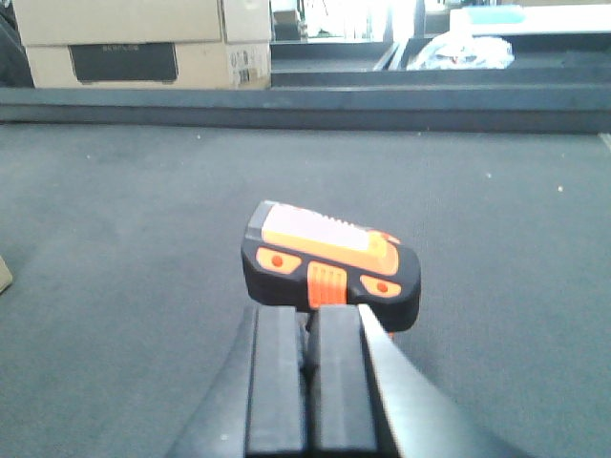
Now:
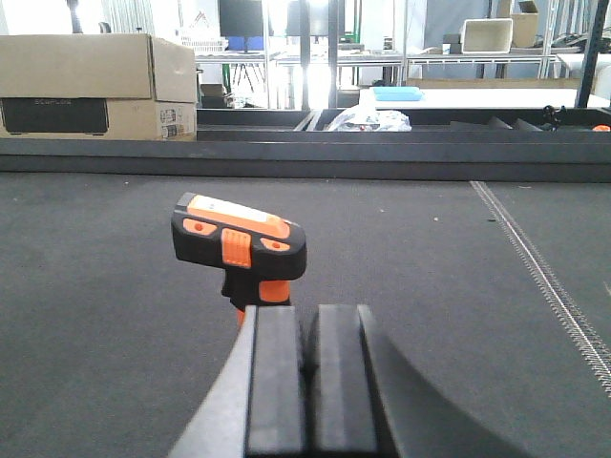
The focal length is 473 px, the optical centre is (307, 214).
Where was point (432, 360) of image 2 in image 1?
[573, 402]
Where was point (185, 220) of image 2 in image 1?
[260, 251]
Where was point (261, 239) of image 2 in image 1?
[361, 279]
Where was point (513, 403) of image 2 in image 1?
out of view
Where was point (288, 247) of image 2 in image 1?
[399, 290]
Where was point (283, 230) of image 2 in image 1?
[390, 261]
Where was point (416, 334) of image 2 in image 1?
[548, 361]
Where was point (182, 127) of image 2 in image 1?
[255, 70]
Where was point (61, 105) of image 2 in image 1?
[129, 51]
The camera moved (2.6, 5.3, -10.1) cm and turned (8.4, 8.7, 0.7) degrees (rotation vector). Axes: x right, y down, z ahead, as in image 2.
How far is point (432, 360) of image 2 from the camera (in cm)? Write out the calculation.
In image 1: (573, 402)
Lens distortion: small
With the camera's turn undone = (573, 402) rotated by (-8.4, -8.7, -0.7) degrees = (502, 468)
Parallax in y = 468 − 360 = 108 px
Pixels from centre = 468 − 214 = 254 px
Depth = (focal length × move down − pixels from centre × move ahead) / parallax = (473 × 5.3 − 254 × (-10.1)) / 108 = (2506.9 − (-2565.4)) / 108 = 5072.3 / 108 = 47.0 cm
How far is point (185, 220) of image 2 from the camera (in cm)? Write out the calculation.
In image 1: (260, 251)
Lens distortion: small
With the camera's turn undone = (260, 251) rotated by (-8.4, -8.7, -0.7) degrees = (185, 325)
Parallax in y = 325 − 220 = 105 px
Pixels from centre = 325 − 214 = 111 px
Depth = (focal length × move down − pixels from centre × move ahead) / parallax = (473 × 5.3 − 111 × (-10.1)) / 105 = (2506.9 − (-1121.1)) / 105 = 3628 / 105 = 34.6 cm
